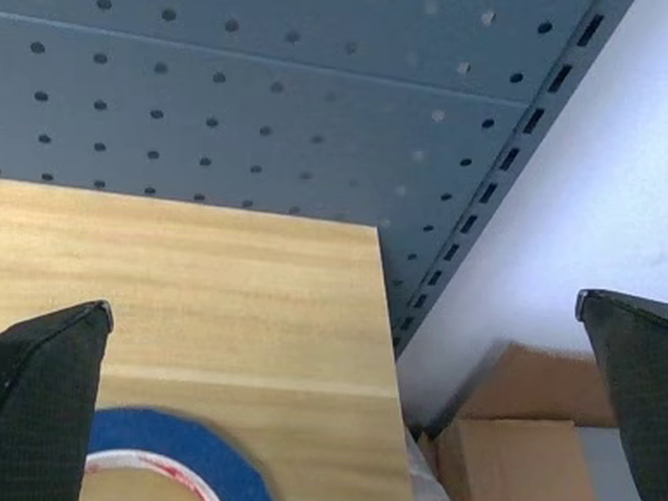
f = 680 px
Pixel (186, 52) is at a depth of 274 millimeters.
In this image, the depth of pixel (128, 293) is roughly 309 millimeters.
Pixel (558, 42) is at a depth of 280 millimeters.
Pixel (414, 40) appears at a camera distance of 274 millimeters.
